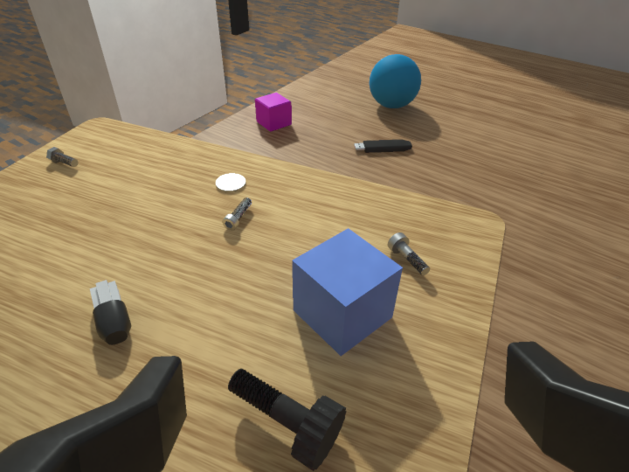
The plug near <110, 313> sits 20.3 centimetres from the camera.
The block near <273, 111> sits 34.7 centimetres from the camera.
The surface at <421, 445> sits 17.5 centimetres from the camera.
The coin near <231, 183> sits 29.9 centimetres from the camera.
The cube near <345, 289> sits 18.8 centimetres from the camera.
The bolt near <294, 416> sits 16.5 centimetres from the camera.
